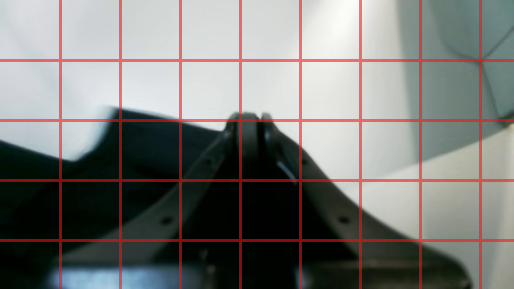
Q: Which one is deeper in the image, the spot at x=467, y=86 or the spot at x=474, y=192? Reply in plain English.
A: Comparing the spot at x=474, y=192 with the spot at x=467, y=86, the object at greater depth is the spot at x=467, y=86.
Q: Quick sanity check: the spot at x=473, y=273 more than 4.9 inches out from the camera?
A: yes
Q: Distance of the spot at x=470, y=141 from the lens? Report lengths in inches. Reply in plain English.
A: The estimated depth of the spot at x=470, y=141 from the camera is 10.6 inches.
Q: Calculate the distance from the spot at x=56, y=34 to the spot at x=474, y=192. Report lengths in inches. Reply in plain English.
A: The straight-line distance between the spot at x=56, y=34 and the spot at x=474, y=192 is 20.4 inches.
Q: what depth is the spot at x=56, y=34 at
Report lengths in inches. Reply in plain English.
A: In this image, the depth of the spot at x=56, y=34 is roughly 10.2 inches.
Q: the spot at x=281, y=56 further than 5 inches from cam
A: yes
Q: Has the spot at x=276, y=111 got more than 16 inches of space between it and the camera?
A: no
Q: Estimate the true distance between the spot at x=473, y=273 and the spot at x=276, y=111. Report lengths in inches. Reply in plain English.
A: The Euclidean distance from the spot at x=473, y=273 to the spot at x=276, y=111 measures 9.9 inches.
